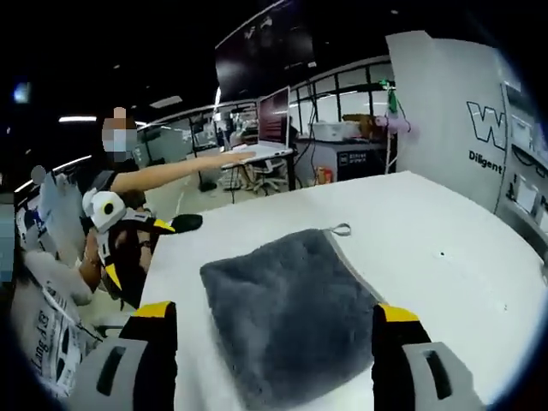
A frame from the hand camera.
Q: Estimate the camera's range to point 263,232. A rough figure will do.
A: 41 centimeters.
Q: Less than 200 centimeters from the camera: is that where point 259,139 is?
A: Yes.
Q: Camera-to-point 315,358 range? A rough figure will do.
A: 13 centimeters.
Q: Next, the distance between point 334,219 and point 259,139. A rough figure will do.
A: 64 centimeters.
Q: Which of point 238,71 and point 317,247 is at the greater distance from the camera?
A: Point 238,71.
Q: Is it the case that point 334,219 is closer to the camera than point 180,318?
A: No.
